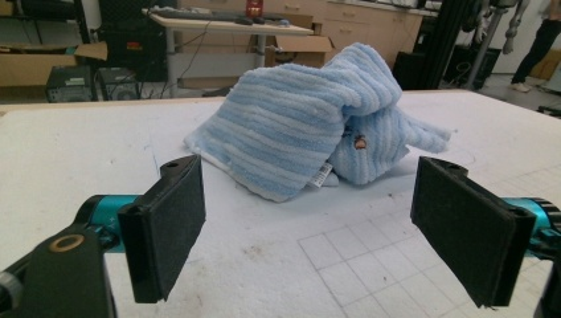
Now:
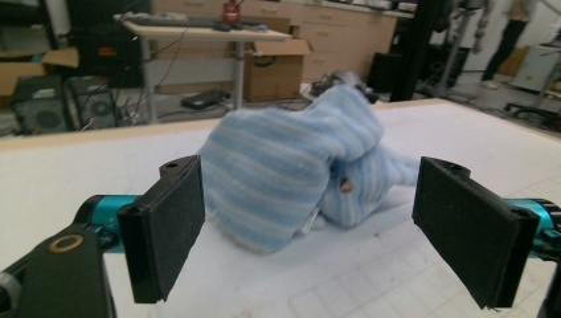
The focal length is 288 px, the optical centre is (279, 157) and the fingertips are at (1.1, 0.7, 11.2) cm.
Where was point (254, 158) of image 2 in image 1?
[269, 110]
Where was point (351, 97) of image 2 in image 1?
[369, 54]
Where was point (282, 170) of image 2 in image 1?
[296, 118]
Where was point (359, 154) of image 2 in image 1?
[374, 108]
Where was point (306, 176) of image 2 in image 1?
[320, 123]
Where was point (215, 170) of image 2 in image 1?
[231, 126]
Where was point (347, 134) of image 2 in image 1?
[363, 85]
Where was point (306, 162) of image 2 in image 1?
[321, 108]
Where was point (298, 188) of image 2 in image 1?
[312, 136]
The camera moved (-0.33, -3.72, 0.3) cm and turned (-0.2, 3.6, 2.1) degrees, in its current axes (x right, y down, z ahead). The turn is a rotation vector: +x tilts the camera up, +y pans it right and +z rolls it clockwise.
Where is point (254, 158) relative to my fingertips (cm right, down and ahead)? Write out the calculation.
In image 1: (269, 110)
Lens distortion: small
With the camera's turn undone = (269, 110) rotated by (0.2, -3.6, -2.1) degrees = (249, 109)
Parallax in y = 109 − 158 = -49 px
Pixels from centre = 109 − 157 = -48 px
Depth = (focal length × move down − pixels from centre × move ahead) / parallax = (288 × (-3.72) − (-48) × 0.3) / (-49) = (-1071.36 − (-14.4)) / (-49) = -1056.96 / (-49) = 21.6 cm
Right of the camera = (x − centre x) × depth / focal length = (254 − 279) × 21.6 / 288 = -1.9 cm
Down from the camera = (y − centre y) × depth / focal length = (158 − 157) × 21.6 / 288 = 0.1 cm
From the fingertips = (right, down, depth) − fingertips = (-1.9, 0.1, 21.6) − (1.1, 0.7, 11.2) = (-3.0, -0.6, 10.4) cm
Would closing now pinch that exact spot? no
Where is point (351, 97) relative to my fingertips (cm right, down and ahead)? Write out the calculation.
In image 1: (369, 54)
Lens distortion: small
With the camera's turn undone = (369, 54) rotated by (0.2, -3.6, -2.1) degrees = (346, 52)
Parallax in y = 52 − 97 = -45 px
Pixels from centre = 52 − 157 = -105 px
Depth = (focal length × move down − pixels from centre × move ahead) / parallax = (288 × (-3.72) − (-105) × 0.3) / (-45) = (-1071.36 − (-31.5)) / (-45) = -1039.86 / (-45) = 23.1 cm
Right of the camera = (x − centre x) × depth / focal length = (351 − 279) × 23.1 / 288 = 5.8 cm
Down from the camera = (y − centre y) × depth / focal length = (97 − 157) × 23.1 / 288 = -4.8 cm
From the fingertips = (right, down, depth) − fingertips = (5.8, -4.8, 23.1) − (1.1, 0.7, 11.2) = (4.7, -5.5, 11.9) cm
Would closing now pinch that exact spot? no
